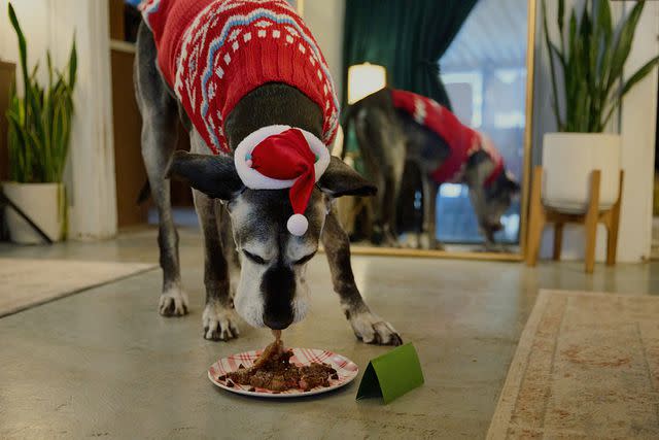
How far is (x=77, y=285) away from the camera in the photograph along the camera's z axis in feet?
9.43

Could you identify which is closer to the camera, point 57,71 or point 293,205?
point 293,205

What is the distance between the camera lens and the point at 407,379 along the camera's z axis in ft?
5.32

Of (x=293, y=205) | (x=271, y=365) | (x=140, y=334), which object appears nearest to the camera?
(x=293, y=205)

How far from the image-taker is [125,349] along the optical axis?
2.01 m

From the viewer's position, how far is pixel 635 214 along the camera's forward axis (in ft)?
12.2

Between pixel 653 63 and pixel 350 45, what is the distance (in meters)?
1.54

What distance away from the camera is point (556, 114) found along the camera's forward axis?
11.7 ft

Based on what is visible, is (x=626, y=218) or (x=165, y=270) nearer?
(x=165, y=270)

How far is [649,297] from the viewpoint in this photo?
8.89 feet

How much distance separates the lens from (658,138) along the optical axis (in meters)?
5.82

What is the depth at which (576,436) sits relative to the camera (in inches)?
53.4

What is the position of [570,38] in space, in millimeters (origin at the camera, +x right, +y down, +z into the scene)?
(1175, -882, 3451)

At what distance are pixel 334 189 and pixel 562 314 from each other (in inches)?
48.6

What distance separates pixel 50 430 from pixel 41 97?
343 cm

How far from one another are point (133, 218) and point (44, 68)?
49.9 inches

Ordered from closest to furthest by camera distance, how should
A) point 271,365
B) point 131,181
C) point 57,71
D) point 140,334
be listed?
point 271,365, point 140,334, point 57,71, point 131,181

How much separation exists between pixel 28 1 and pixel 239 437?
3929mm

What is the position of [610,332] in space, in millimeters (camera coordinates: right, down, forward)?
(855, 342, 2162)

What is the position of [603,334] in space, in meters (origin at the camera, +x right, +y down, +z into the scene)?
(0.83, 0.34, 2.14)

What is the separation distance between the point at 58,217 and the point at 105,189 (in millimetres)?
342

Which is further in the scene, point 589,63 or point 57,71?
point 57,71

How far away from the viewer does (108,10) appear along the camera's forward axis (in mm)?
4859
